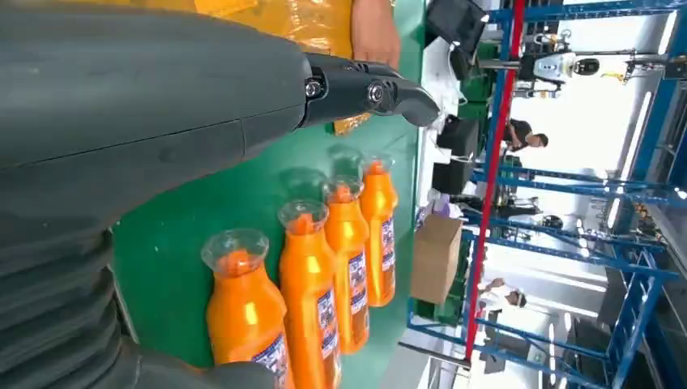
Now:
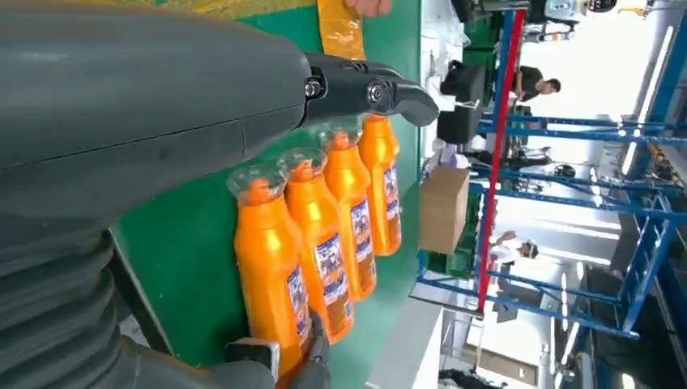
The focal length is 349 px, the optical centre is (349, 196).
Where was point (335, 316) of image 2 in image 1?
[329, 371]
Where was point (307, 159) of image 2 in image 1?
[309, 212]
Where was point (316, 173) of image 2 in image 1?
[317, 227]
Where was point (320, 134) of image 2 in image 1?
[323, 186]
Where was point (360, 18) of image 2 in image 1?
hidden
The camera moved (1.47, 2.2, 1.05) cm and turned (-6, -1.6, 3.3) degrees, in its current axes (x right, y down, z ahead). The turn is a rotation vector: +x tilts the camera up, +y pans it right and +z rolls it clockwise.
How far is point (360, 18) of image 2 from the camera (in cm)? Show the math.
Same point in image 1: hidden, so can't triangulate
Depth ≈ 52.7 cm
